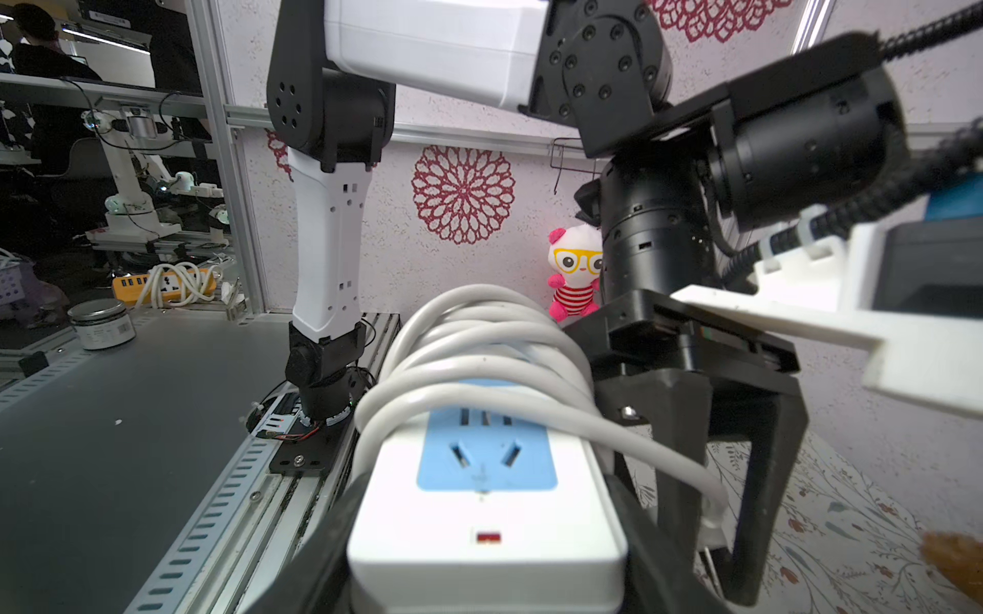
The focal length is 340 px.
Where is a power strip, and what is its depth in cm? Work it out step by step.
Pixel: (486, 527)
Opposite edges: (359, 510), (614, 510)
Span in pixels = 614 - 359 = 255 px
True span ≈ 5.1 cm
Distance = focal length · true span / span in pixels = 340 · 5.1 / 255 = 6.8 cm
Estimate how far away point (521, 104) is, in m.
0.213
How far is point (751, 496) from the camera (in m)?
0.130
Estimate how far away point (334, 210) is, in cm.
32.6
